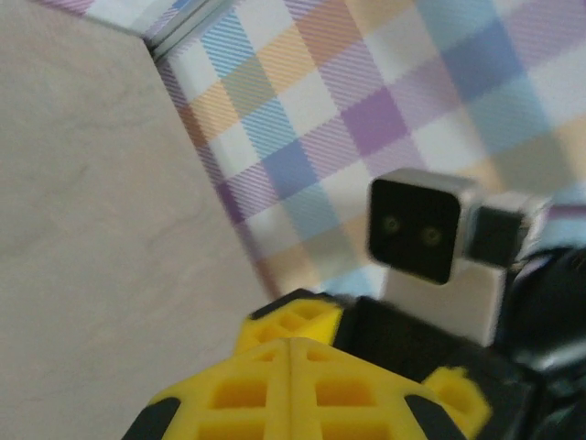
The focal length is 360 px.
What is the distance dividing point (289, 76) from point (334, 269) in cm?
36.2

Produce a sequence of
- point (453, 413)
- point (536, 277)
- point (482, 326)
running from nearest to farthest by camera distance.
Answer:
point (453, 413) → point (482, 326) → point (536, 277)

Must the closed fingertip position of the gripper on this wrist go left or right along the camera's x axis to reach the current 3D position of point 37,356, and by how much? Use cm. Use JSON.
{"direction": "left", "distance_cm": 22.5}

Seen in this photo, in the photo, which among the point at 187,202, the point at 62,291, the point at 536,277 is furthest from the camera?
the point at 187,202

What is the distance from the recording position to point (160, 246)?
494 mm

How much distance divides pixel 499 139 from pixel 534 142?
46mm

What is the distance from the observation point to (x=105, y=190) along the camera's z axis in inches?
17.84

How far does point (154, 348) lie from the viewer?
42.1 centimetres

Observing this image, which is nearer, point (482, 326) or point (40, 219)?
point (482, 326)

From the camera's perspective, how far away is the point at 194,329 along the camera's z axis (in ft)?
1.592

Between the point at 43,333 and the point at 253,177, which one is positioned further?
the point at 253,177

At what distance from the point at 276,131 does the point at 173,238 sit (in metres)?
0.285

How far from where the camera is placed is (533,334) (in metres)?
0.183

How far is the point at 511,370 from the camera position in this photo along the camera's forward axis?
12.9cm

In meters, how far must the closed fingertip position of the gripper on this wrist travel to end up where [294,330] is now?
0.053

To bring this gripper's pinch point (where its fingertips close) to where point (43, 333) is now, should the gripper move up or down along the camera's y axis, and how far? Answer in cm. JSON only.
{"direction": "down", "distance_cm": 6.8}

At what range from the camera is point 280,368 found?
2.87 inches

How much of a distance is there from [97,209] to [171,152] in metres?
0.195

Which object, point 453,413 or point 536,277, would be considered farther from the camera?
point 536,277

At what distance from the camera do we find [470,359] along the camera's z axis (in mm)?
132

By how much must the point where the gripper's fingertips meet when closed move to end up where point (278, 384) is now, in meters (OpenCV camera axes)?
(-0.002, -0.005, -0.026)

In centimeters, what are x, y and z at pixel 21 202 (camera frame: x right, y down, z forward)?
(-26.9, -1.9, 36.0)

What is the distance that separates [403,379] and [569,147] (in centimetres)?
60.2

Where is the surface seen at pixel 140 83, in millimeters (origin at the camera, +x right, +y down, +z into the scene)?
(-248, -231, 602)

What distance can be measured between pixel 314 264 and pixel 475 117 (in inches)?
14.56

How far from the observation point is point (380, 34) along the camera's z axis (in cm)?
57.5

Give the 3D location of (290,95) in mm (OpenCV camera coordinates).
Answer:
(5, -227, 650)
